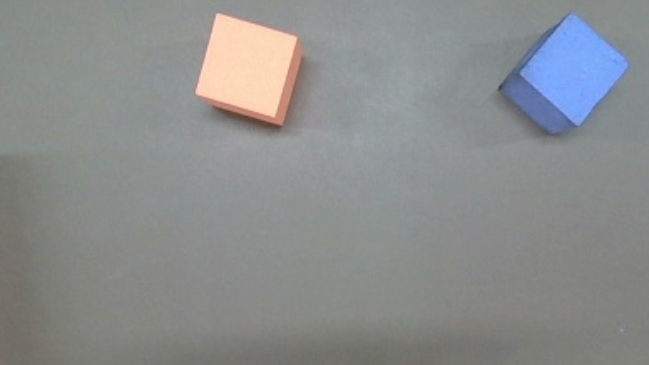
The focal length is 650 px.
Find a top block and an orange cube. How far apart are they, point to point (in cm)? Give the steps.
Top block: pixel (567, 72), depth ~ 46.2 cm
Orange cube: pixel (251, 61), depth ~ 45.4 cm
Offset across the image ~ 22.5 cm
Depth offset = 46.2 - 45.4 = 0.8 cm
Total distance = sqrt(offset across the image**2 + depth offset**2) = sqrt(22.5**2 + 0.8**2) = 22.5 cm
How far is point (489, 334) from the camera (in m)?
0.545
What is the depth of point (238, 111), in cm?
47.7
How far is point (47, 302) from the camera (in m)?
0.535
